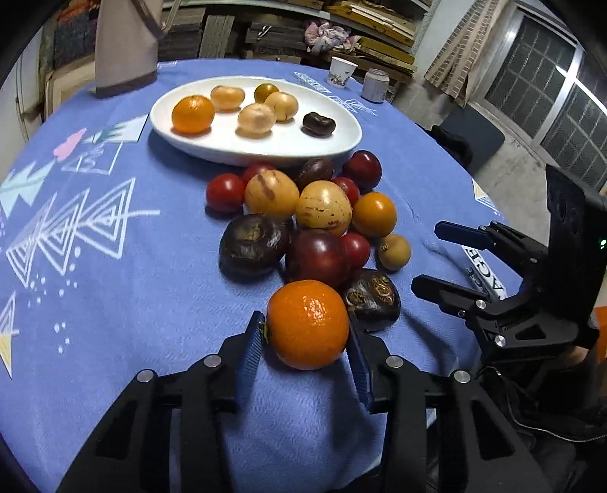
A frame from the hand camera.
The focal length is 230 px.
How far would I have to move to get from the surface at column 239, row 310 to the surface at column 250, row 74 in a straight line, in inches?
I get 21.5 in.
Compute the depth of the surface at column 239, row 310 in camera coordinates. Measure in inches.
Close to 5.2 in.
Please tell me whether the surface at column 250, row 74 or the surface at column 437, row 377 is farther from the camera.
the surface at column 250, row 74
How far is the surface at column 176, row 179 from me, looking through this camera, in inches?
The camera is 7.0 in from the surface at column 176, row 179.
